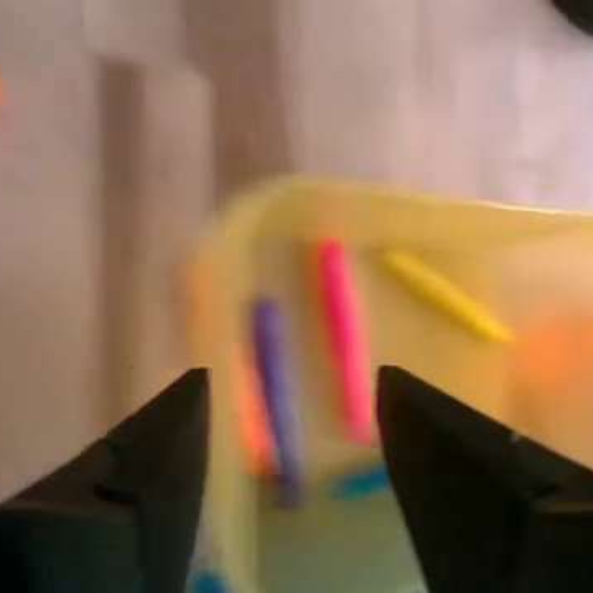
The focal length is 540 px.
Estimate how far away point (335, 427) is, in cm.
23.0
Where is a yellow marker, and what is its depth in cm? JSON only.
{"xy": [434, 289], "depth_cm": 25.0}
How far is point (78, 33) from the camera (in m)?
0.188
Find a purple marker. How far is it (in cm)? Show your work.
Pixel: (269, 345)
Edge pixels: (262, 297), (295, 505)
Span in pixels = √((295 − 262)² + (505 − 297)²) = 211 px
Actual span ≈ 8.7 cm
Depth = focal length × actual span ÷ span in pixels = 540 × 8.7 ÷ 211 = 22.3 cm
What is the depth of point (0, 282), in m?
0.177
